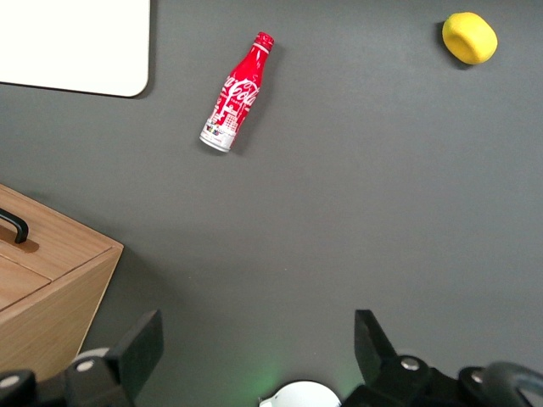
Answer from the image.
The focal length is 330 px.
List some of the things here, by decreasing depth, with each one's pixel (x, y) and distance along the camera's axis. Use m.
- white rectangular board: [102, 47], 0.528 m
- red coca-cola bottle: [242, 86], 0.498 m
- yellow lemon: [467, 36], 0.463 m
- wooden box: [53, 283], 0.443 m

